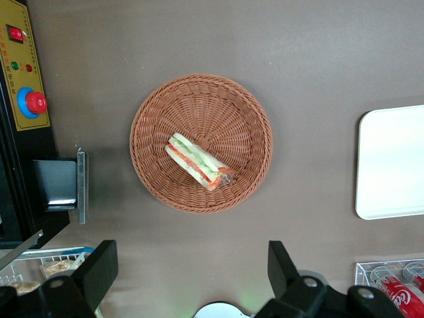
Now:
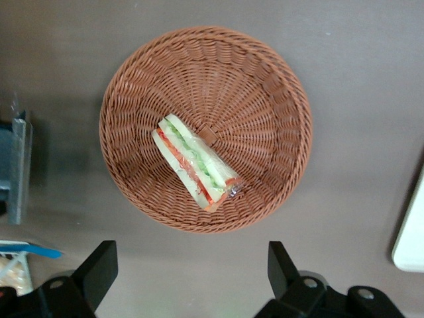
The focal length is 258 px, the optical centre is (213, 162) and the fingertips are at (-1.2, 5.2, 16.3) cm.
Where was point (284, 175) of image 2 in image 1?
[259, 161]
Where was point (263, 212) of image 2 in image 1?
[250, 190]
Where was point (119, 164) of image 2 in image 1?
[146, 173]
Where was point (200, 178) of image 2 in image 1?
[201, 169]
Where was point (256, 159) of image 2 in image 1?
[239, 154]
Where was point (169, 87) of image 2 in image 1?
[172, 115]
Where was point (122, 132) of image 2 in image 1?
[145, 151]
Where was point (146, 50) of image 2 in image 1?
[155, 95]
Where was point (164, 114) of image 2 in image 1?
[171, 134]
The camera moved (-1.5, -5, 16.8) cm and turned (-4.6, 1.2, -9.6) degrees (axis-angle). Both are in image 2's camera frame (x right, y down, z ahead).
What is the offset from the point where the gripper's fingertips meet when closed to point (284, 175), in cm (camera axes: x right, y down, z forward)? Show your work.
In image 1: (259, 161)
Lens distortion: small
With the camera's turn undone = (259, 161) rotated by (4.6, -1.2, 9.6) degrees = (255, 148)
Parallax in x = 255 - 284 = -29 px
Pixels from centre = 255 - 213 = 42 px
Depth = (focal length * move right - pixels from centre * move ahead) / parallax = (258 * (-1.5) - 42 * 16.8) / (-29) = (-387 - 705.6) / (-29) = -1092.6 / (-29) = 37.7 cm
Right of the camera = (x - centre x) * depth / focal length = (284 - 213) * 37.7 / 258 = 10.4 cm
Down from the camera = (y - centre y) * depth / focal length = (175 - 162) * 37.7 / 258 = 1.9 cm
Offset = (right, down, depth) - fingertips = (10.4, 1.9, 37.7) - (-1.2, 5.2, 16.3) = (11.6, -3.3, 21.4) cm
Between the fingers? no
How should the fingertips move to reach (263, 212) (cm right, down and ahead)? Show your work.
In image 1: (250, 190)
Lens distortion: small
With the camera's turn undone = (250, 190) rotated by (4.6, -1.2, 9.6) degrees = (241, 174)
Parallax in y = 174 - 212 = -38 px
Pixels from centre = 174 - 162 = 12 px
Depth = (focal length * move down - pixels from centre * move ahead) / parallax = (258 * (-5) - 12 * 16.8) / (-38) = (-1290 - 201.6) / (-38) = -1491.6 / (-38) = 39.3 cm
Right of the camera = (x - centre x) * depth / focal length = (263 - 213) * 39.3 / 258 = 7.6 cm
Down from the camera = (y - centre y) * depth / focal length = (212 - 162) * 39.3 / 258 = 7.6 cm
Offset = (right, down, depth) - fingertips = (7.6, 7.6, 39.3) - (-1.2, 5.2, 16.3) = (8.8, 2.4, 23.0) cm
Between the fingers? no
